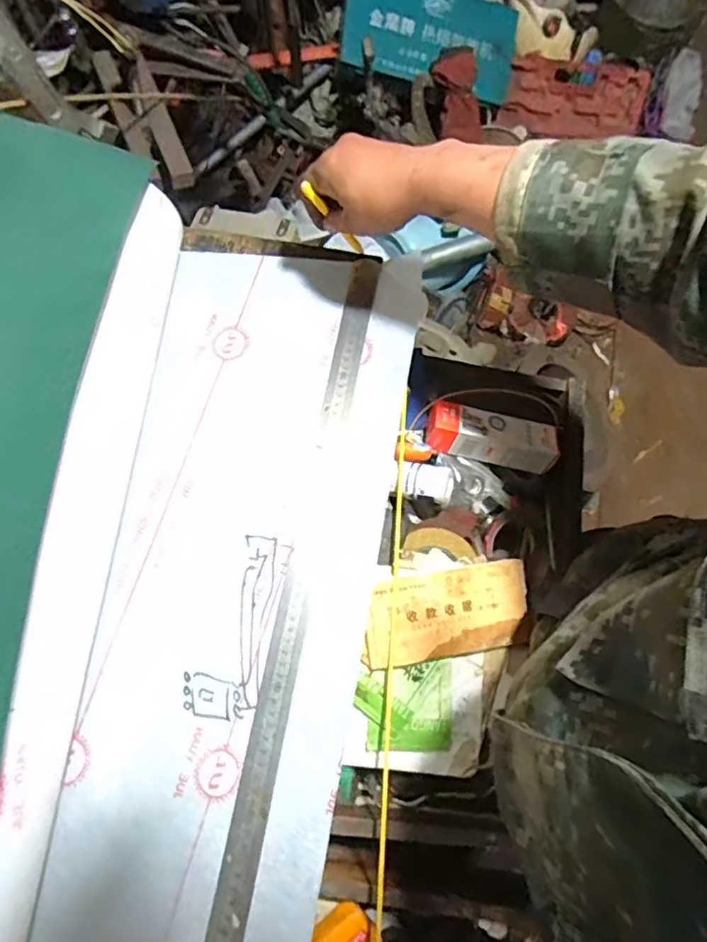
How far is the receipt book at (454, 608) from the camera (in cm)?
57.9
